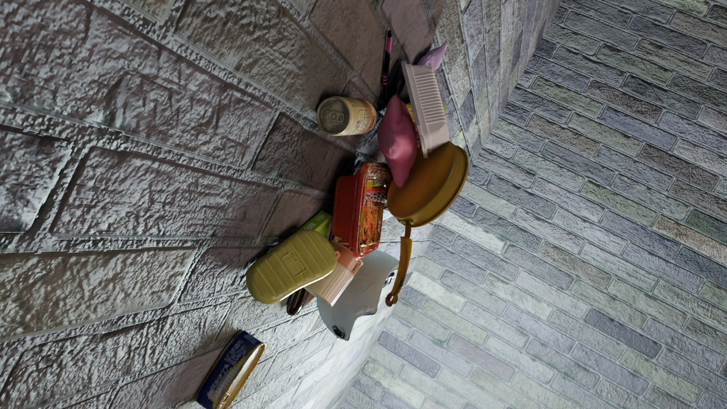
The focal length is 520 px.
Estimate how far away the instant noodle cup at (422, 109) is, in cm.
101.5
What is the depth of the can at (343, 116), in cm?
81.1
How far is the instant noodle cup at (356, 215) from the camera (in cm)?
104.0
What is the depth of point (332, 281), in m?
0.98
